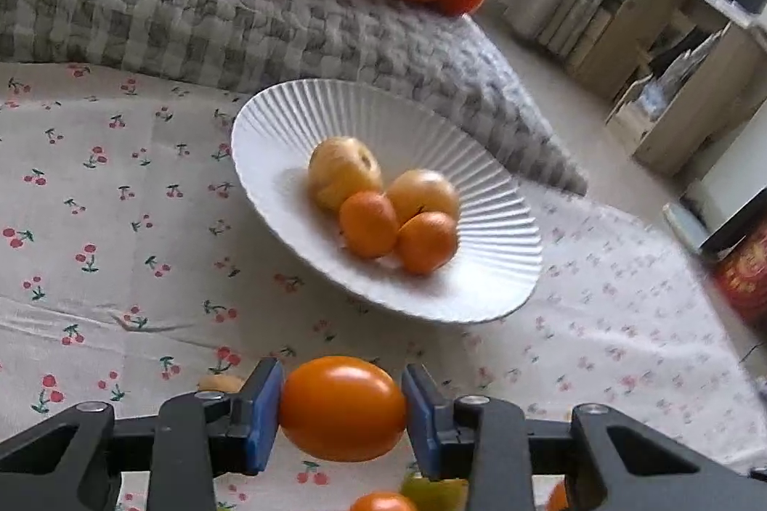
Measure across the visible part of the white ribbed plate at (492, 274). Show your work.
Real size ≈ 21.1 cm
Edge pixels: (241, 110), (533, 288)
Apparent size = sqrt((533 - 241)^2 + (288 - 110)^2) = 342 px
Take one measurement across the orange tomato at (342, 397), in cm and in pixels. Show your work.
Real size ≈ 2.7 cm
Edge pixels: (342, 356), (342, 461)
Apparent size = 461 - 356 = 105 px
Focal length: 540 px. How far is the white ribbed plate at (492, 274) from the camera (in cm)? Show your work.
Depth = focal length * real size / apparent size = 540 * 21.1 / 342 = 33.3 cm
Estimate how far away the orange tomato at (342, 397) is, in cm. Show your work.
Depth = focal length * real size / apparent size = 540 * 2.7 / 105 = 13.9 cm
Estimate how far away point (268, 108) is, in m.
0.343
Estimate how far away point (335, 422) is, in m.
0.129
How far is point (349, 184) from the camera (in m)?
0.319
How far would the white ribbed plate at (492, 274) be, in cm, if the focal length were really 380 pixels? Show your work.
Depth = focal length * real size / apparent size = 380 * 21.1 / 342 = 23.4 cm
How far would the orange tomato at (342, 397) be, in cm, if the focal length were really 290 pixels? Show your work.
Depth = focal length * real size / apparent size = 290 * 2.7 / 105 = 7.5 cm
